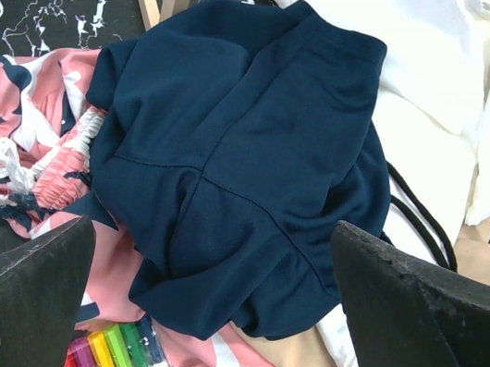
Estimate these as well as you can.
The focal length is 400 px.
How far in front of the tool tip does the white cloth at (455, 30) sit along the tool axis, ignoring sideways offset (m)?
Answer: Approximately 0.255 m.
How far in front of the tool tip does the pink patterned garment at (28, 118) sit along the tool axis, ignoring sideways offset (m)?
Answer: Approximately 0.140 m.
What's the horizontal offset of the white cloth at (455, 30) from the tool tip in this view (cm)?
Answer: 22.2 cm right.
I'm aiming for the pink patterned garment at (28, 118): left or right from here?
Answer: That's left.
